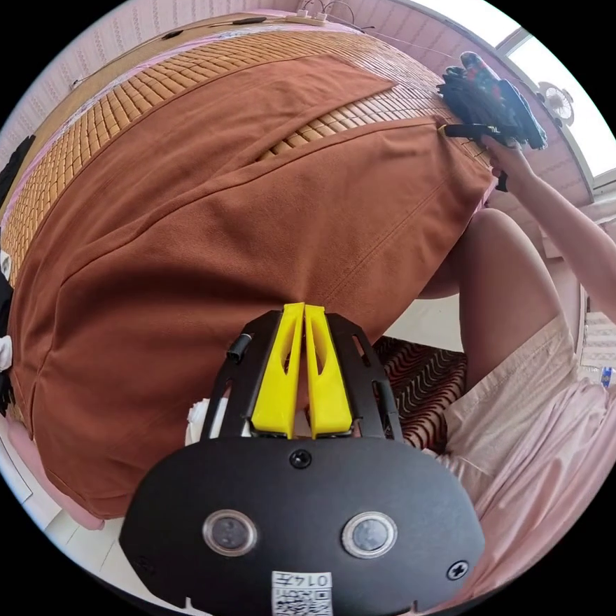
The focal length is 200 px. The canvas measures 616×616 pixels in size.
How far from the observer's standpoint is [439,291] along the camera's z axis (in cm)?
45.5

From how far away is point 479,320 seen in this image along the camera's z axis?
252 mm

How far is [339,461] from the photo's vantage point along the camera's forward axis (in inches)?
1.80

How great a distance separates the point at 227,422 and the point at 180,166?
28.6 cm

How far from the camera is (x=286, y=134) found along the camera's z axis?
204 mm

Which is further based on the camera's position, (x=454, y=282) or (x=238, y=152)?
(x=454, y=282)

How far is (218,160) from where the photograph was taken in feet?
0.62

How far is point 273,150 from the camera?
0.670ft

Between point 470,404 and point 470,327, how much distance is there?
13.3 centimetres

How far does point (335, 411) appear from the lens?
0.215 ft

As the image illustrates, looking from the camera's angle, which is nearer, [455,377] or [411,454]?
[411,454]

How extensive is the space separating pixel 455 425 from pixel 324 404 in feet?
0.97

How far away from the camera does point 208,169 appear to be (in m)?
0.19

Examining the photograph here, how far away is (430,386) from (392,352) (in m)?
0.17

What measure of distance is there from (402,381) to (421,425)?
0.367 ft

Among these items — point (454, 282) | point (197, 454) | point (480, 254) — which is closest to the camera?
point (197, 454)

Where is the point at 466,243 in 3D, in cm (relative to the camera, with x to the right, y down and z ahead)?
(30.3, -12.1, 29.3)

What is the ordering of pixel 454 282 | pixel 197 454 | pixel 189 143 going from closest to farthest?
1. pixel 197 454
2. pixel 189 143
3. pixel 454 282

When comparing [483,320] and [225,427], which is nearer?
[225,427]

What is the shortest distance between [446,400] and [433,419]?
1.48 inches

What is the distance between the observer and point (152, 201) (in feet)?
0.57

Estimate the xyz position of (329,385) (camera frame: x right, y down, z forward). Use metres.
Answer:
(0.009, 0.031, 0.075)

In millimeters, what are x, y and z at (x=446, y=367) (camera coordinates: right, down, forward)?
(246, 107, 291)
